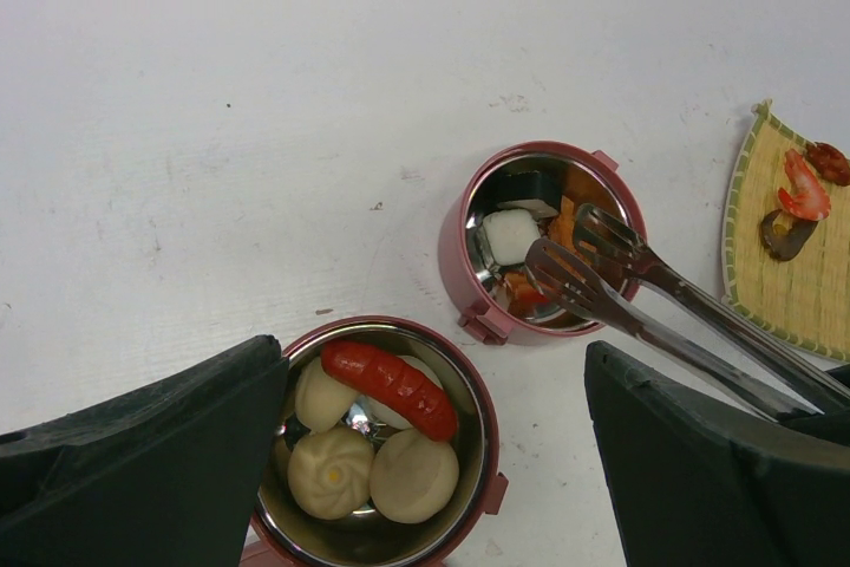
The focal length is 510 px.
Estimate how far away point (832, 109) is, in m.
0.543
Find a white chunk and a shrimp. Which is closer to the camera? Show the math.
White chunk: pixel (509, 225), depth ≈ 39.0 cm
Shrimp: pixel (808, 206), depth ≈ 47.6 cm
Depths: 39.0 < 47.6
Closer: white chunk
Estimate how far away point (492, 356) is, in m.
0.402
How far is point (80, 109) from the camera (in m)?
0.365
